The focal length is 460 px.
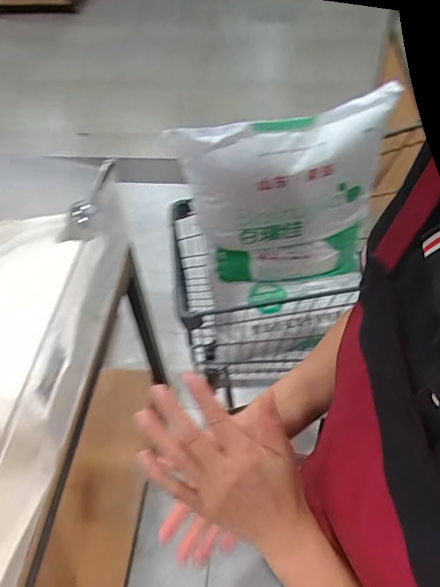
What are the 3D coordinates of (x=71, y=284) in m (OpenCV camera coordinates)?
(-0.246, -0.015, 0.757)

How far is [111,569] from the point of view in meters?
1.211

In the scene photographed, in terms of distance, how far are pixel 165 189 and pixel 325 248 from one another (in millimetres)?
1236

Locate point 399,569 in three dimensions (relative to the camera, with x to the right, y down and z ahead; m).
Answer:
(0.105, 0.161, 0.268)

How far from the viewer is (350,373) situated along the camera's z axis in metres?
0.352

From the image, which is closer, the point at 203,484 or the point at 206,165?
the point at 203,484

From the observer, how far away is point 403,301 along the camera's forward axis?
30.1 cm

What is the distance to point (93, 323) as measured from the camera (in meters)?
1.154

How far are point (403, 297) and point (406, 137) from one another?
0.917 metres

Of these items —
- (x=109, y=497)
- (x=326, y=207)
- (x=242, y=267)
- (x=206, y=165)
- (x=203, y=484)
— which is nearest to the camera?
(x=203, y=484)

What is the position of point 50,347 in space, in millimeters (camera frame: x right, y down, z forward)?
(-254, 81, 685)

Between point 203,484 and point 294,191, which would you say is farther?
point 294,191

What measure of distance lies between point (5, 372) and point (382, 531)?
71.8 centimetres

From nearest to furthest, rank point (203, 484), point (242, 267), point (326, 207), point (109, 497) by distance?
point (203, 484) < point (326, 207) < point (242, 267) < point (109, 497)

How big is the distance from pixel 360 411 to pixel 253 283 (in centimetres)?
75.3

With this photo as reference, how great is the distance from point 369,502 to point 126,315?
1.462 meters

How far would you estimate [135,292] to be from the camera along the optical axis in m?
1.540

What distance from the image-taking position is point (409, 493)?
274 millimetres

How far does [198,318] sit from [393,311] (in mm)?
606

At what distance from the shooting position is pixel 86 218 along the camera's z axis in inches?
34.84

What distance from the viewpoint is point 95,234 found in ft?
2.797

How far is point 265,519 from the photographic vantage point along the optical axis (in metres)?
0.344

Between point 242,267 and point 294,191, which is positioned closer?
point 294,191
